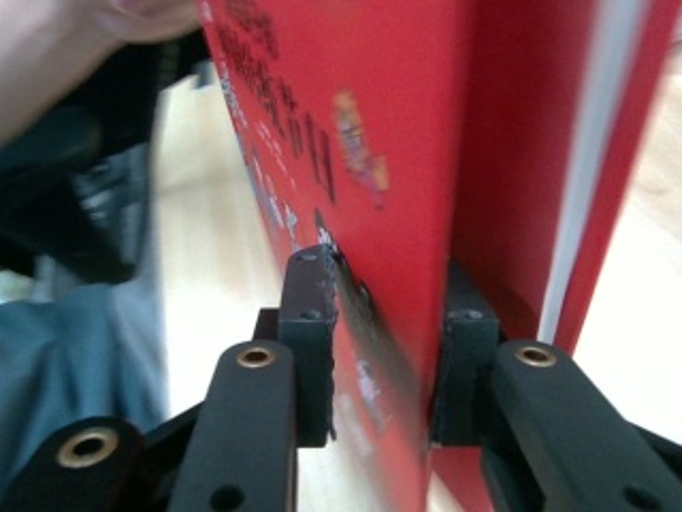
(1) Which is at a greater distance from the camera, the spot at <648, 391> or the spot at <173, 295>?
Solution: the spot at <173, 295>
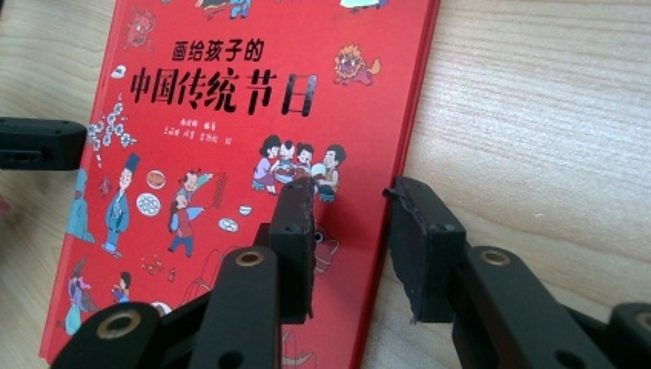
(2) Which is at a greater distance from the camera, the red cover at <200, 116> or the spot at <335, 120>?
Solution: the red cover at <200, 116>
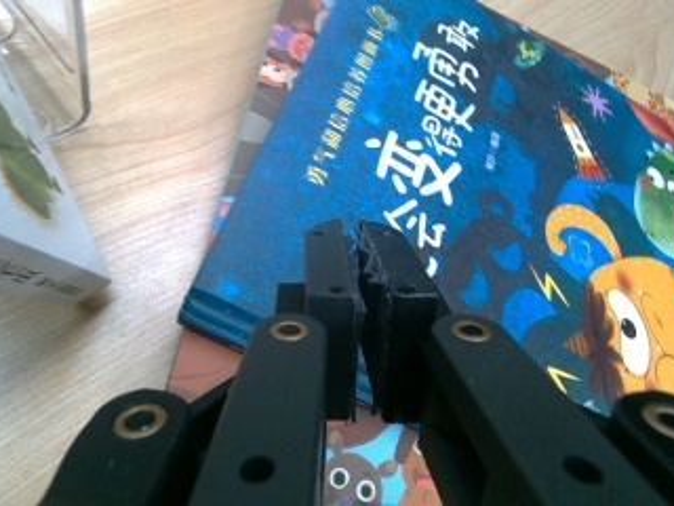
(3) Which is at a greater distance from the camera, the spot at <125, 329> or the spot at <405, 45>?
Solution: the spot at <405, 45>
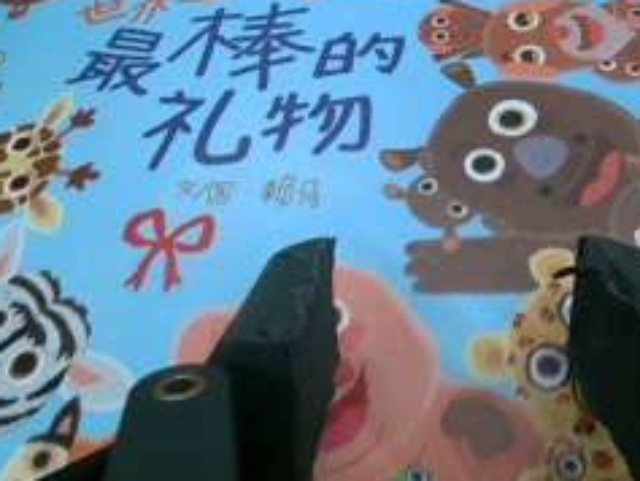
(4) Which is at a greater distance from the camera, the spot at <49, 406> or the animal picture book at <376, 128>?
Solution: the animal picture book at <376, 128>
